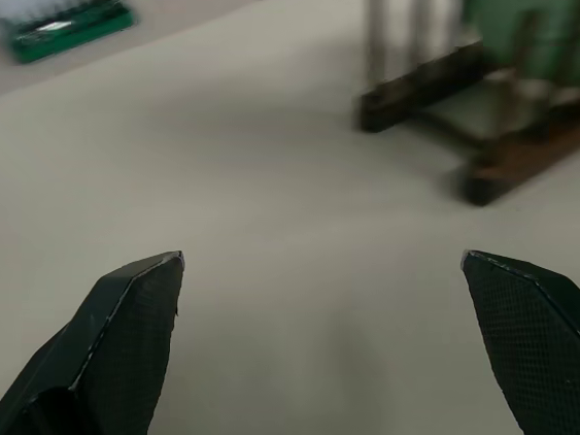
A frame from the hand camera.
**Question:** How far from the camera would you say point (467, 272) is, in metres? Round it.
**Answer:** 0.10 m

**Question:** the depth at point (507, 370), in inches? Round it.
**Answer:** 3 in

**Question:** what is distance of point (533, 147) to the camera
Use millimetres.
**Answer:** 227 mm

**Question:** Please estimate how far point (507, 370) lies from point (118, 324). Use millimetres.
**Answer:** 75 mm

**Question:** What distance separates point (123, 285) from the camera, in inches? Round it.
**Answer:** 3 in

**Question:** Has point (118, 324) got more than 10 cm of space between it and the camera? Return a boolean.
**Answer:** false

